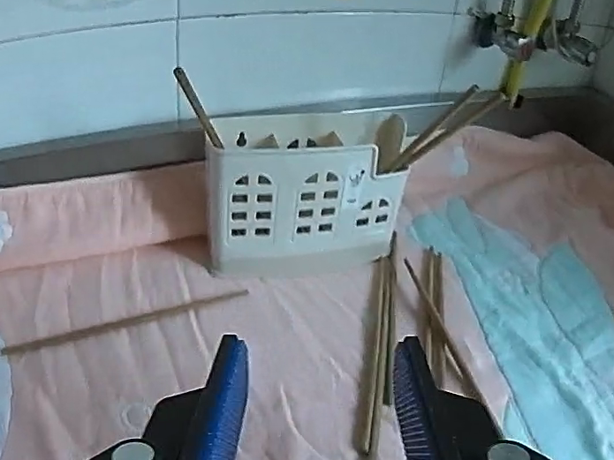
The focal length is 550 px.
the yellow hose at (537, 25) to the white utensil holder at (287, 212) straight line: 43 centimeters
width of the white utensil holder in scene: 19 centimeters
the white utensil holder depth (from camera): 50 centimeters
